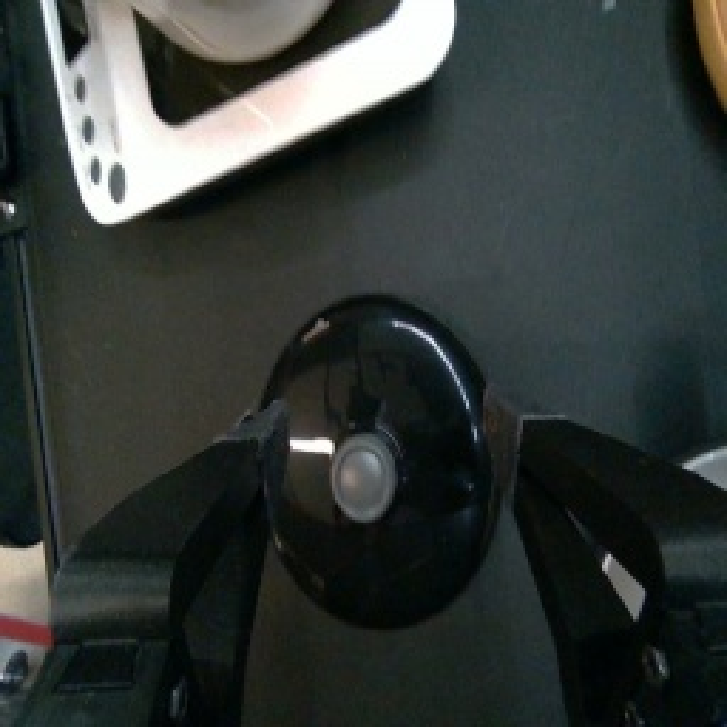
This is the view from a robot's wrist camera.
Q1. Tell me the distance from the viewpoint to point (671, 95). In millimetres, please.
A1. 192mm.

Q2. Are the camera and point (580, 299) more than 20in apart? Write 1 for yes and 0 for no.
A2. 0

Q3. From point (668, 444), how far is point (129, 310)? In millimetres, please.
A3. 278mm.

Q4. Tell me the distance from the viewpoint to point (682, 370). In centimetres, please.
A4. 19.3cm.

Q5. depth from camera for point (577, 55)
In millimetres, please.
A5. 199mm.

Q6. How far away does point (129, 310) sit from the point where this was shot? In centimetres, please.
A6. 25.2cm.

